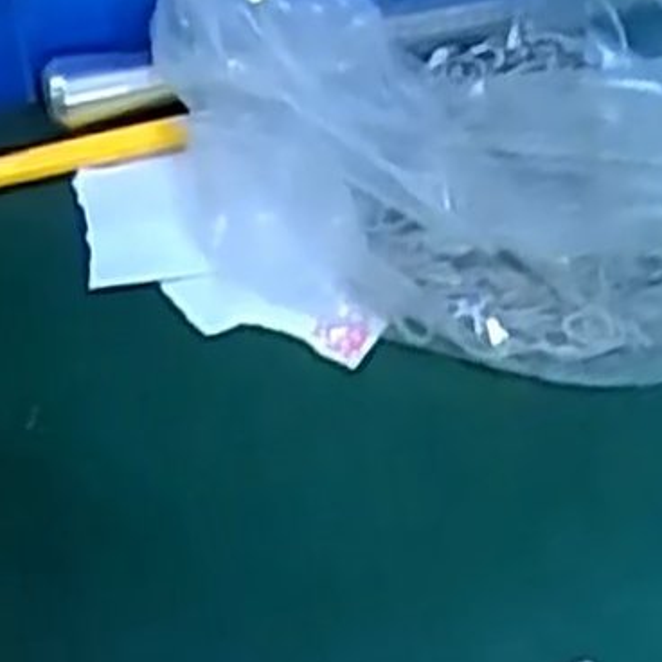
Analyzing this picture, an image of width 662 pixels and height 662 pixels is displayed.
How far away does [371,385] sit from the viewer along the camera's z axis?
1.203 ft

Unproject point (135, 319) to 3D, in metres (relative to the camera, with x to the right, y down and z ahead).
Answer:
(-0.053, -0.003, 0.387)

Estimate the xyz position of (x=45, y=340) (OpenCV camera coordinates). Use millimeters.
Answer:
(-77, 3, 381)

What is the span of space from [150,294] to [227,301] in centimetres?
2.2

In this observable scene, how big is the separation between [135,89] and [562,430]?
0.168 metres

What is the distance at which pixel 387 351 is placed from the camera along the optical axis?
0.375 meters

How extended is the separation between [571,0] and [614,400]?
144mm

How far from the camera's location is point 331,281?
1.259 feet

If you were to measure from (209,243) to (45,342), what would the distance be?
0.054 meters

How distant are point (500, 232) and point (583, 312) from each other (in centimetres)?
3.4

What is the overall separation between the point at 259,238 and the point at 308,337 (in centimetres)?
3.3

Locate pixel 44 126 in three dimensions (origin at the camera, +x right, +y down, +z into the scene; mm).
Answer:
(-88, -62, 437)

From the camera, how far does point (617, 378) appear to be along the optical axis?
369 millimetres

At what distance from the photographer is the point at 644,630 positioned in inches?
12.35

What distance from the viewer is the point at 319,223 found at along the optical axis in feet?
1.267

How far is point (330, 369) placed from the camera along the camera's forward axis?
370 mm

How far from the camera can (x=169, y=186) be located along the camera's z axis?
41.4 centimetres

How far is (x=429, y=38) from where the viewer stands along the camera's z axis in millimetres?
441
